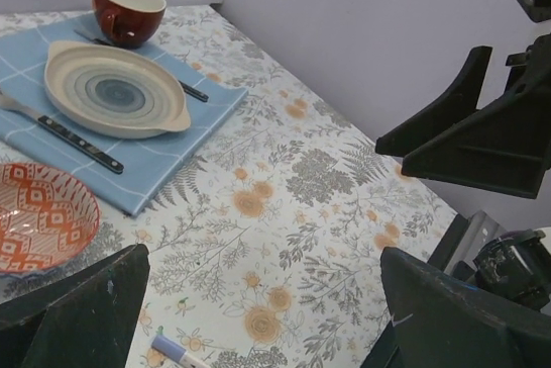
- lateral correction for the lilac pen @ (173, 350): Left.
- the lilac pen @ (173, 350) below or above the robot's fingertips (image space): Below.
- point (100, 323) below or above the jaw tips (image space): Below.
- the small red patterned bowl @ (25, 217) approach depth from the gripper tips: 0.150 m.
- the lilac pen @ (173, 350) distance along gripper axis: 0.047 m.
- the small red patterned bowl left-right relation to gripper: Left.
